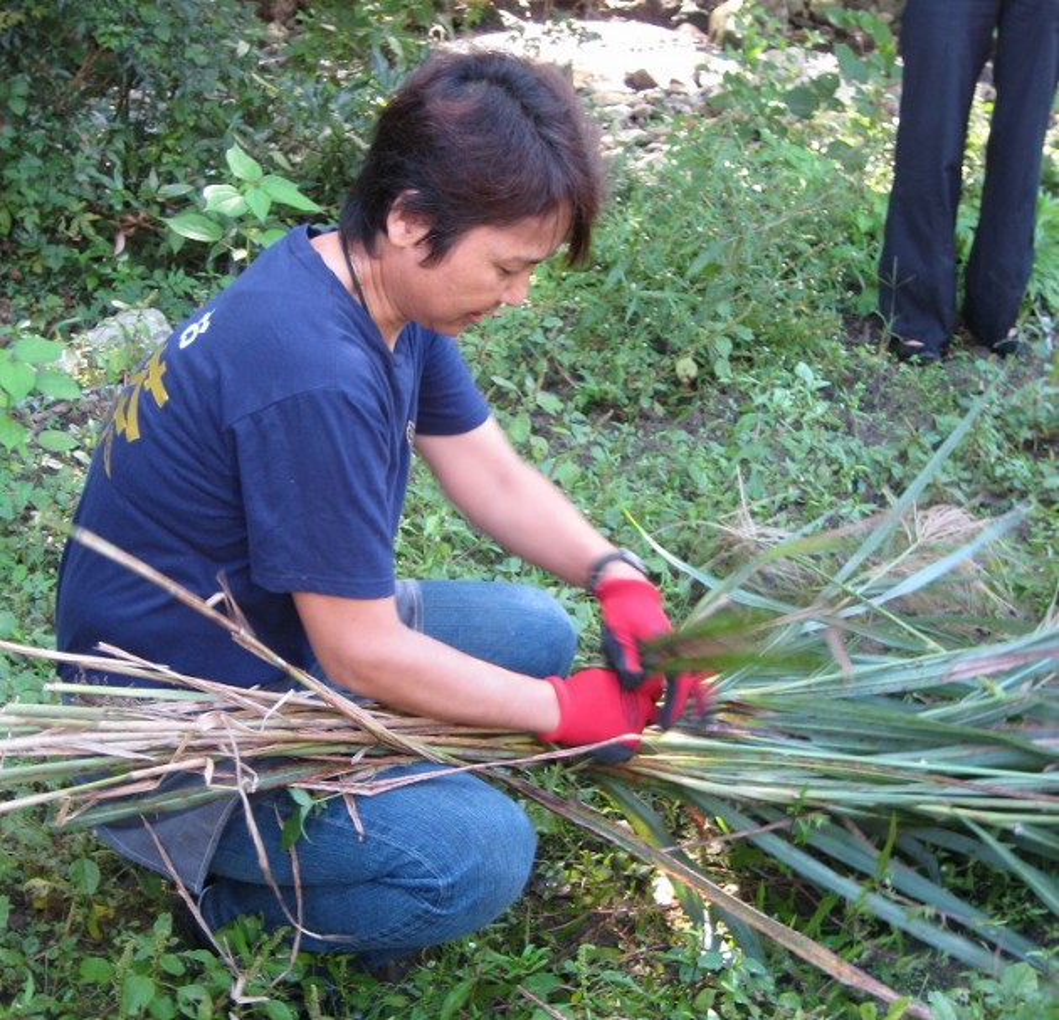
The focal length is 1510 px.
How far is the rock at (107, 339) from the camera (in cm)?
347.9
